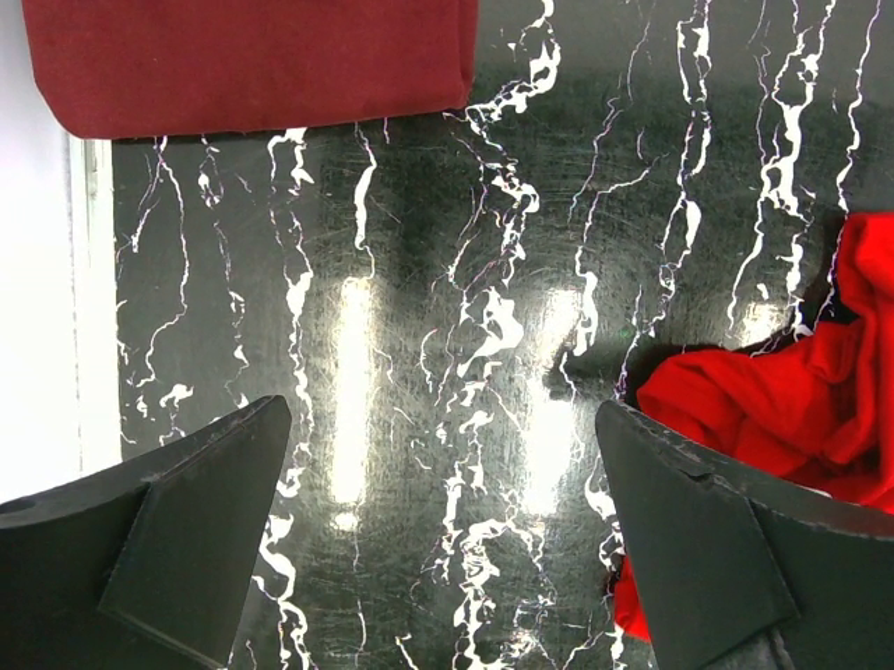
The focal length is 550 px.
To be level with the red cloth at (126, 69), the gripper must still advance 0.206 m.
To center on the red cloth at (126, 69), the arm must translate left.
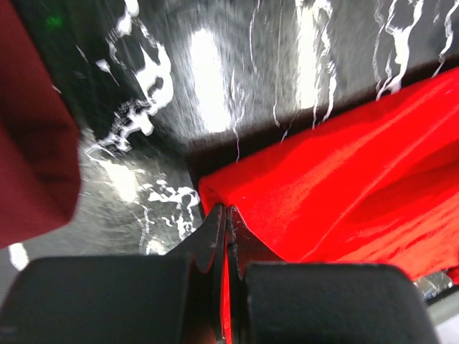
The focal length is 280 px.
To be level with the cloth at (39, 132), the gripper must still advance 0.006 m.
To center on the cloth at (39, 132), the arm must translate left.
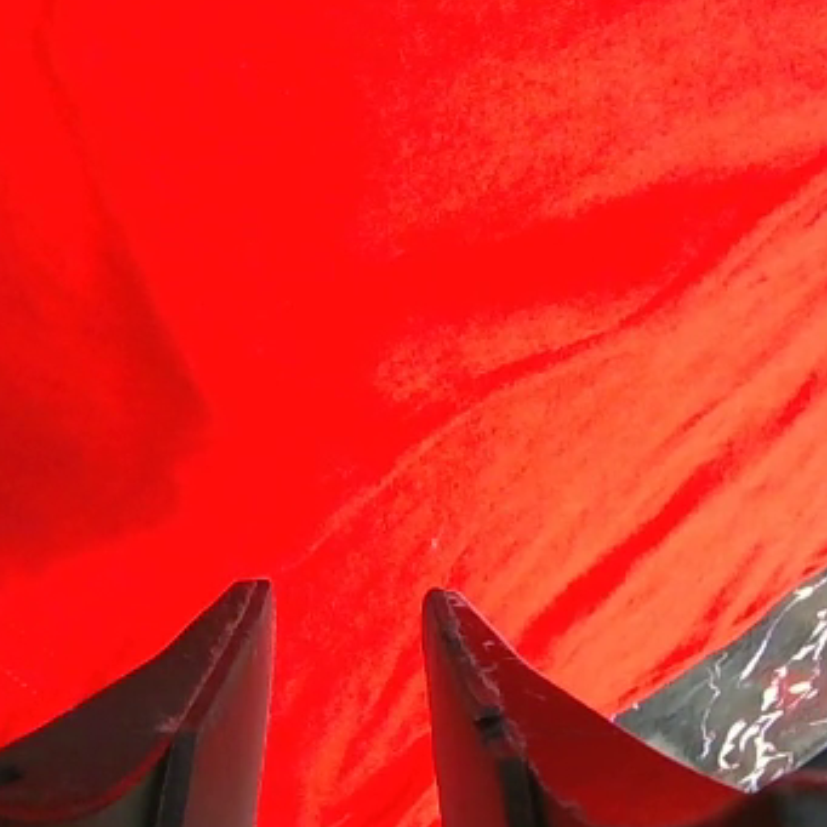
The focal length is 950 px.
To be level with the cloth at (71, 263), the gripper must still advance 0.023 m.
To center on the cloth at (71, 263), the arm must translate left.
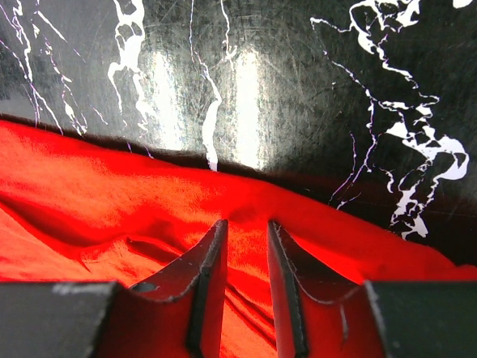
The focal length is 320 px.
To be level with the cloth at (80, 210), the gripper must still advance 0.045 m.
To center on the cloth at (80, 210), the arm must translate left.
